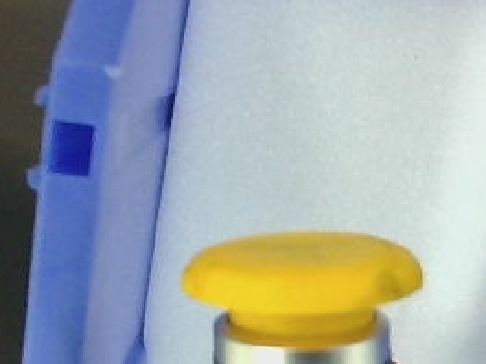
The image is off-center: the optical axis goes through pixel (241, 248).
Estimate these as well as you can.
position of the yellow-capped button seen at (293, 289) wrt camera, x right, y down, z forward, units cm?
[0.8, 0.7, 13.6]

